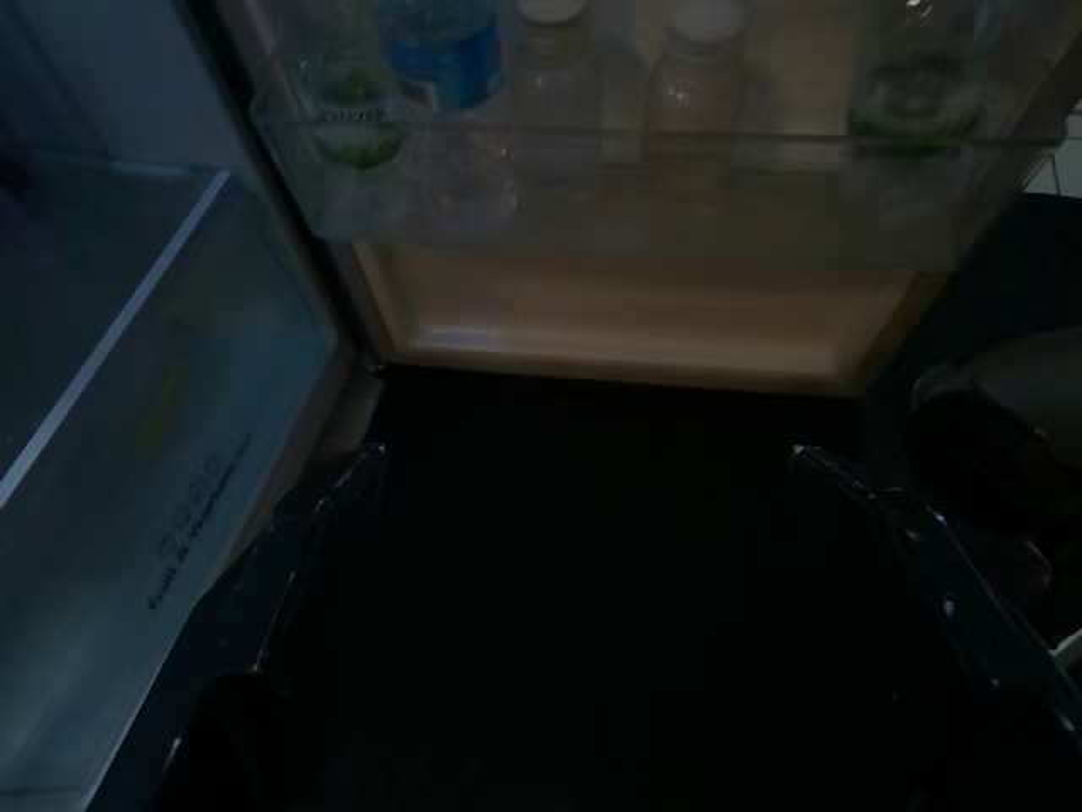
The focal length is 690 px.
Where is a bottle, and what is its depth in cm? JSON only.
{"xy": [442, 43], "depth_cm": 34.3}
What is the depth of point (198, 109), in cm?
48.6
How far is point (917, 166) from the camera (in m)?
0.365
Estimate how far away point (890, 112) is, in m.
0.359
